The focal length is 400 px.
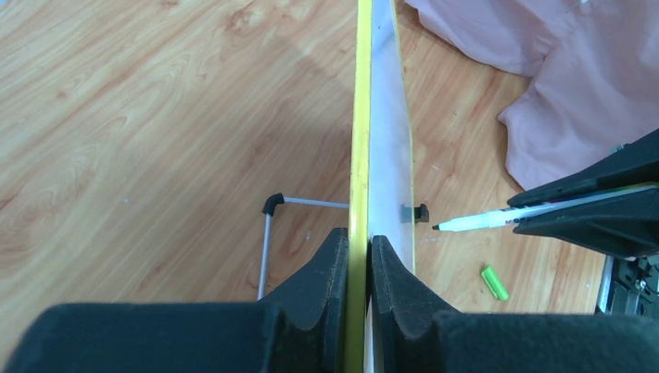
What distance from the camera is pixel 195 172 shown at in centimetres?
38.3

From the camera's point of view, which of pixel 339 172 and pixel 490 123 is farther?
pixel 490 123

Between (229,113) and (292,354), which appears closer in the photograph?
(292,354)

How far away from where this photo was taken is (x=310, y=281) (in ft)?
0.307

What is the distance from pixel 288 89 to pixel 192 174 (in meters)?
0.142

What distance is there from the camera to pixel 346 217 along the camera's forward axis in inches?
16.26

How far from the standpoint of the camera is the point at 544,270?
0.468 m

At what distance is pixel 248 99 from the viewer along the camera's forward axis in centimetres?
42.7

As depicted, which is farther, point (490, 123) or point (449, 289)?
point (490, 123)

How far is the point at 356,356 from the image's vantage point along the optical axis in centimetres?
10.4

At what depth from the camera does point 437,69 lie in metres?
0.532

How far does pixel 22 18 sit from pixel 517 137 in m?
0.545

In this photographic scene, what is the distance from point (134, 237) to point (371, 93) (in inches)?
10.77

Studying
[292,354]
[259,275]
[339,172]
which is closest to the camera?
[292,354]

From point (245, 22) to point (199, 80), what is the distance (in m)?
0.095

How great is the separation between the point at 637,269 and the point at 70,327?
65.4 centimetres

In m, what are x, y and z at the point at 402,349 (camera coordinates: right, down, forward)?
(0.008, 0.018, 0.044)

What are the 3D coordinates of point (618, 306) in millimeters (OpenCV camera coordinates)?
(373, 156, 483)

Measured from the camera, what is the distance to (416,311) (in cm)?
7.5

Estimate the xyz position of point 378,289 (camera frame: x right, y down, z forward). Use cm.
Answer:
(1.1, 2.3, 9.0)

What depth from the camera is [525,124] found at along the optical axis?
20.33 inches

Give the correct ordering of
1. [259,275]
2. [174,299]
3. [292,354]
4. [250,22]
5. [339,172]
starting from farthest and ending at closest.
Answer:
[250,22] > [339,172] > [259,275] > [174,299] > [292,354]

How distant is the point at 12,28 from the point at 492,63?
551 mm
